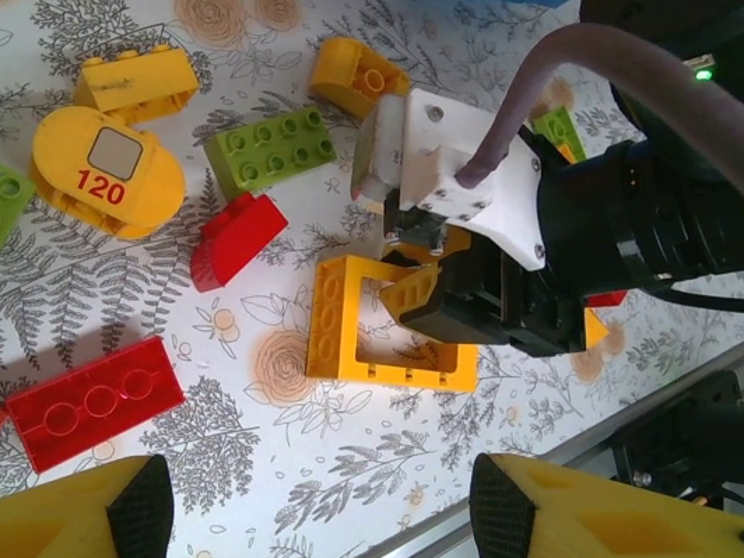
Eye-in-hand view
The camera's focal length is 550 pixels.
length the lime green lego at x=252, y=157 please
=> 6.7 centimetres
How wide should I open the fingers to get around the lime green lego at x=252, y=157?
=> 3.0 centimetres
depth of the red studded plastic brick at x=65, y=416
=> 21.6 centimetres
I'm about to grab the red studded plastic brick at x=65, y=416. How wide is it?
=> 3.1 centimetres
Depth to the lime green lego at x=252, y=157, please.
=> 27.4 centimetres
